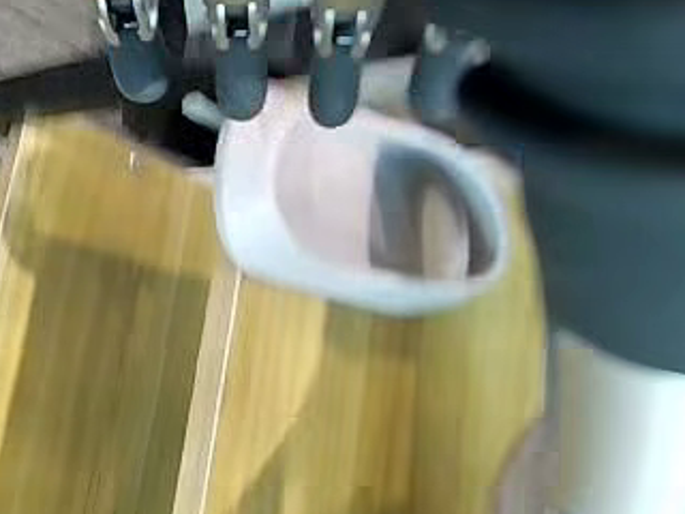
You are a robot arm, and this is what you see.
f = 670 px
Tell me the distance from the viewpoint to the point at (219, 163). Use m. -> about 0.250 metres
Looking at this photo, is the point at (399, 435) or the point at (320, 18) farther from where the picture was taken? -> the point at (399, 435)
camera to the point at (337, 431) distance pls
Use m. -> about 0.354 metres
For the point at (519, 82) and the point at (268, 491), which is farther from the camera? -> the point at (268, 491)
